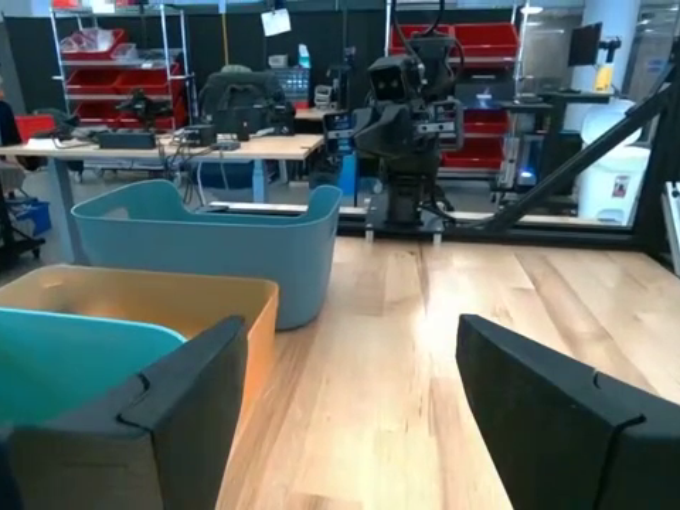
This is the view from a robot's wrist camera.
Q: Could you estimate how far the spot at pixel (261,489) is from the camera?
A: 0.29 meters from the camera.
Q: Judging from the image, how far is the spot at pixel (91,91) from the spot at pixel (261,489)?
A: About 5.64 meters apart.
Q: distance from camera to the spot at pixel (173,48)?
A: About 4.94 meters from the camera.
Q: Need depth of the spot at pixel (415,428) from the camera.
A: Depth: 0.35 meters.
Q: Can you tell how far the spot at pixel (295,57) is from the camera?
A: It's about 5.01 meters away.
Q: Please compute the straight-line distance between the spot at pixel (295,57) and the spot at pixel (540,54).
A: Roughly 2.46 meters in a straight line.
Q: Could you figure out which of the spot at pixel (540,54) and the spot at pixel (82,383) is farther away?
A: That's the spot at pixel (540,54).
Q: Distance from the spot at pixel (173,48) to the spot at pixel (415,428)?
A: About 5.52 meters apart.
